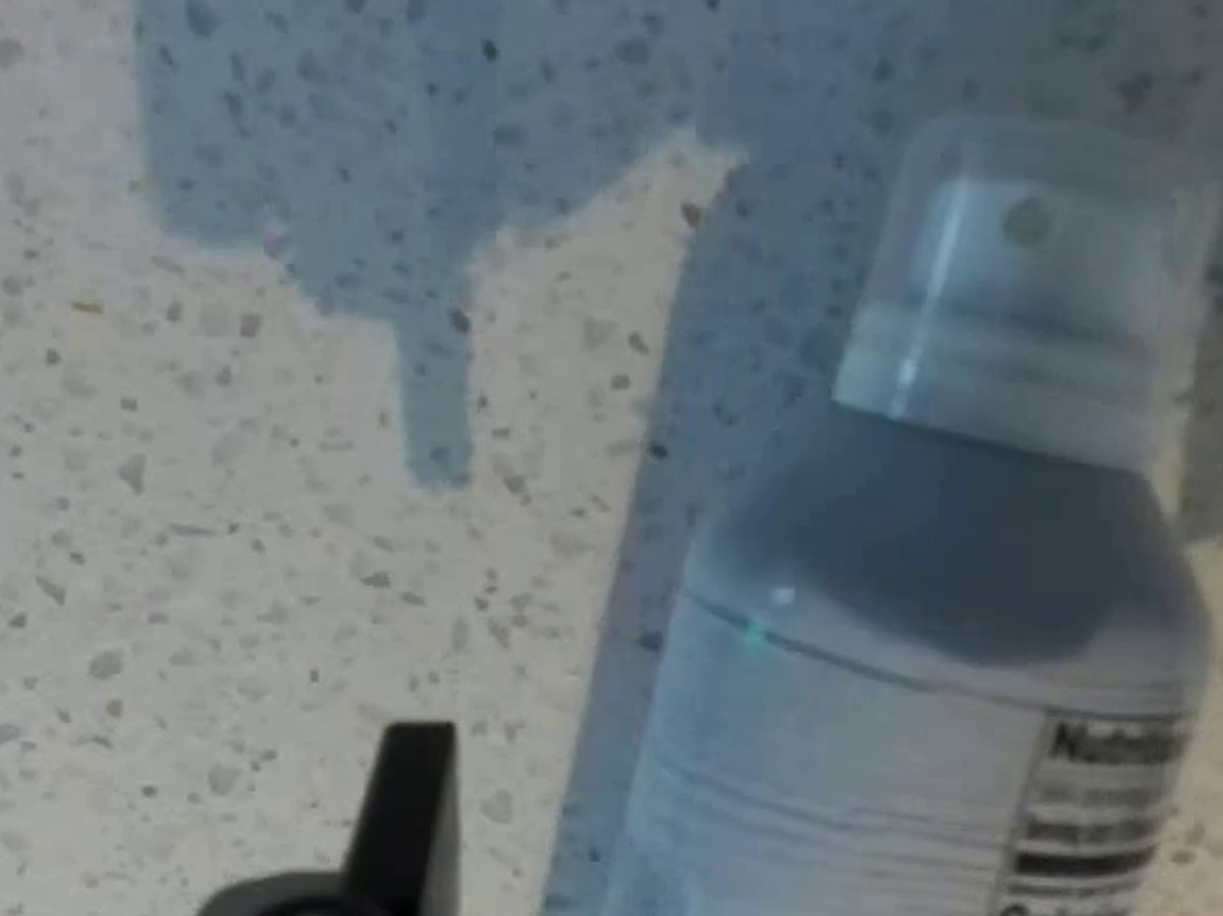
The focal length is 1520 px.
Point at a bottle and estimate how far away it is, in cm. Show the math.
Pixel: (937, 636)
Opposite edges: (687, 557), (1196, 702)
Span in the image = sqrt((1196 - 687)^2 + (702 - 557)^2) = 529 px
Actual span ≈ 5.3 cm
Distance = focal length * actual span / span in the image = 1520 * 5.3 / 529 = 15.2 cm
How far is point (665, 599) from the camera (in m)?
0.200
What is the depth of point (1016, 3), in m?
0.181
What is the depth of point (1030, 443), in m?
0.155
